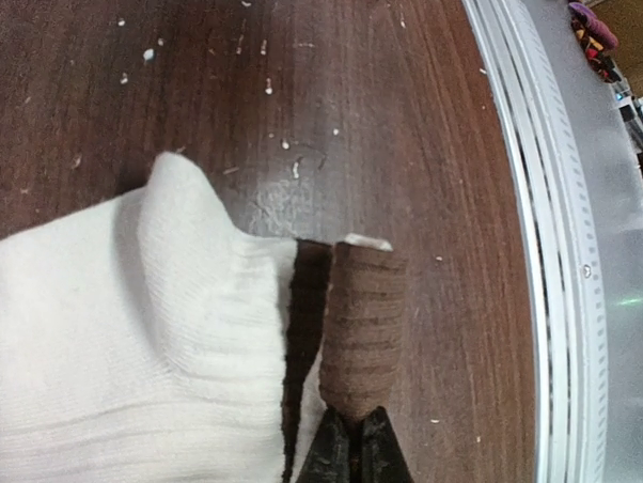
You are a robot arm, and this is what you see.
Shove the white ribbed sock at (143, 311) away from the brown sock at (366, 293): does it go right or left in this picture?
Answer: left
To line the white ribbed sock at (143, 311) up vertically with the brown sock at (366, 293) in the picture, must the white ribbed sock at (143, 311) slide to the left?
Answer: no
